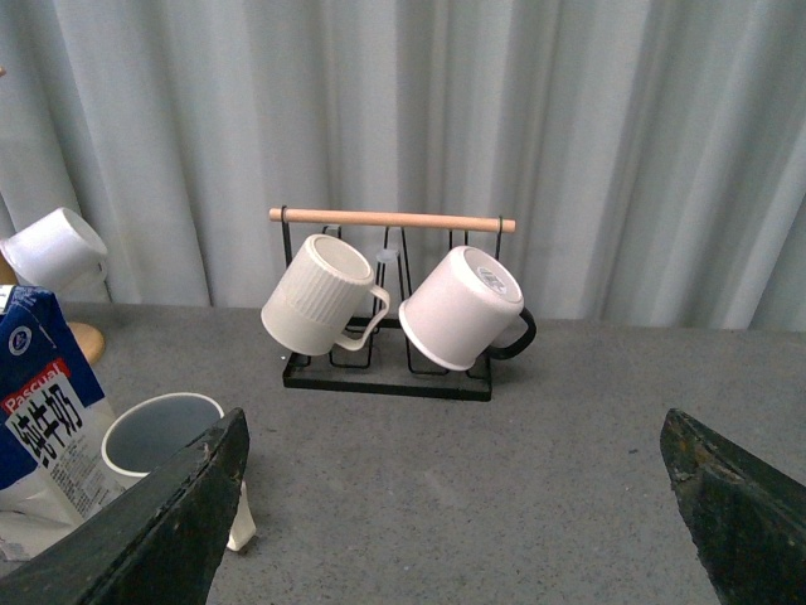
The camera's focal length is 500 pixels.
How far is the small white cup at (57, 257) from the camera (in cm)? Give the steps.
Actual size ≈ 7.5 cm
Opposite edges: (36, 220), (74, 286)
Size in the image = √((74 - 36)² + (286 - 220)²) = 76 px
Depth = focal length · actual size / size in the image = 500 · 7.5 / 76 = 49.3 cm
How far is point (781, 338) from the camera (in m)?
0.665
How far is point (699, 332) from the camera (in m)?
0.675
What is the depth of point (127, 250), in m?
0.654
